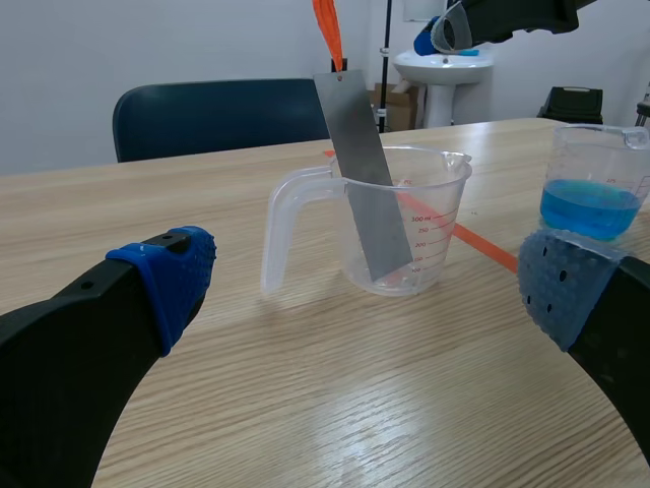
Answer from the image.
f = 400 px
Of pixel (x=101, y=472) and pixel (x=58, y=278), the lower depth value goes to pixel (x=101, y=472).
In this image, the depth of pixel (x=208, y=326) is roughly 10 inches.
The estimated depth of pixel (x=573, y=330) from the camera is 4 inches.
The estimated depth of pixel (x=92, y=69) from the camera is 55 inches.
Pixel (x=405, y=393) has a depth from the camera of 8 inches.
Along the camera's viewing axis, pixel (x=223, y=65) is 63 inches out.
